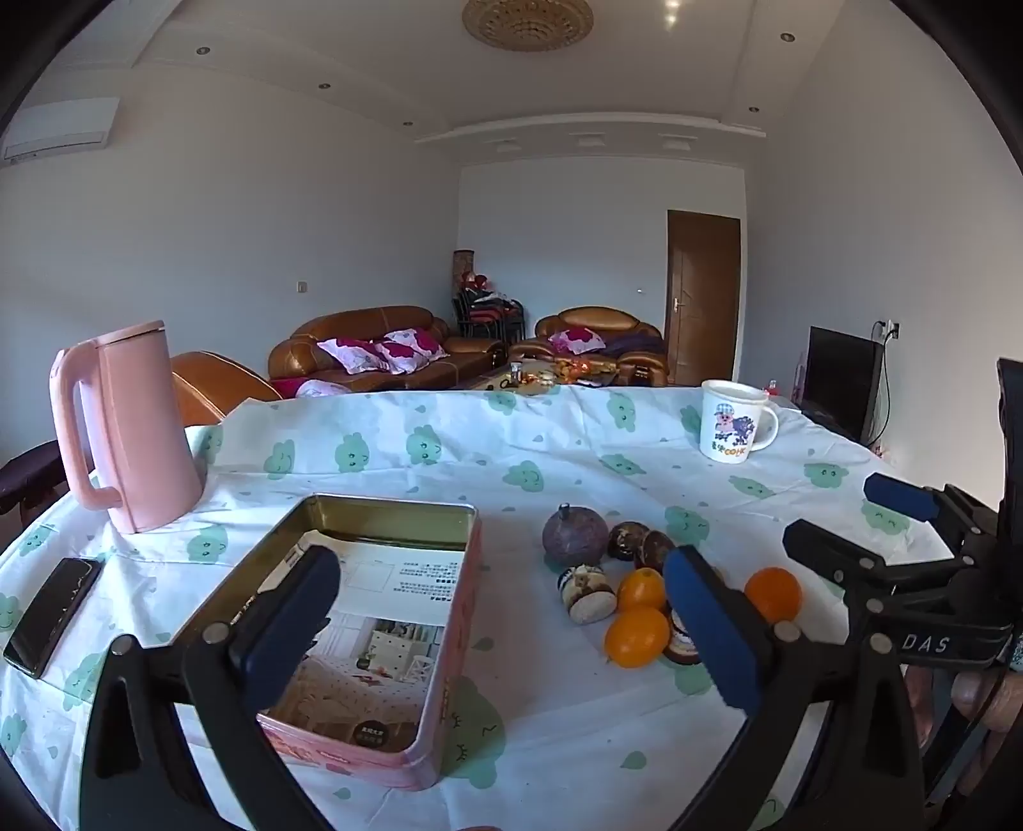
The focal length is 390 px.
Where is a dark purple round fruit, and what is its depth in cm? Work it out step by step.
Position in the image: (573, 532)
Edge pixels: (542, 530), (607, 545)
Apparent span = √((607 − 542)² + (545 − 530)²) = 67 px
True span ≈ 4.9 cm
Distance from the camera = focal length × true span / apparent span = 390 × 4.9 / 67 = 28.5 cm
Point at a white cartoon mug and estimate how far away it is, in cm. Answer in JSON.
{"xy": [733, 431], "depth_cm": 44.9}
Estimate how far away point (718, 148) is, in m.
2.801
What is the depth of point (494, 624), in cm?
23.6
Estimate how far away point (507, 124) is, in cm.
303.3
